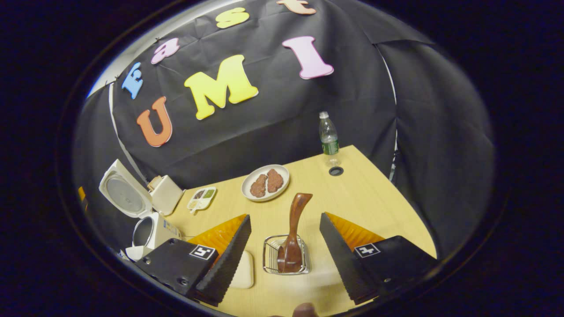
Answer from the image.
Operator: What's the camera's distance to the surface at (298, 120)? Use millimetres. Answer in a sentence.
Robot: It's 636 millimeters away.
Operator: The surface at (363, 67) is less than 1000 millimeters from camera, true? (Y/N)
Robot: Y
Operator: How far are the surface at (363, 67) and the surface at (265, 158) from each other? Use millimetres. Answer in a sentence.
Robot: It comes to 783 millimeters.
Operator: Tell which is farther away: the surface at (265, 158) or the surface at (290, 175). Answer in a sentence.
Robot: My answer is the surface at (265, 158).
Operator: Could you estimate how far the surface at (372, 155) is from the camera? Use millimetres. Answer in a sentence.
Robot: The surface at (372, 155) sits about 714 millimeters away.
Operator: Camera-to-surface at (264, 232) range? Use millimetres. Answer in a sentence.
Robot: That's 344 millimeters.
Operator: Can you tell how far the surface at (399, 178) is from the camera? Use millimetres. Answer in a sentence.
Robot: Its depth is about 724 millimeters.
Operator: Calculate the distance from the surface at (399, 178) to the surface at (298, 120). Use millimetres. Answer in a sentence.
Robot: It comes to 812 millimeters.
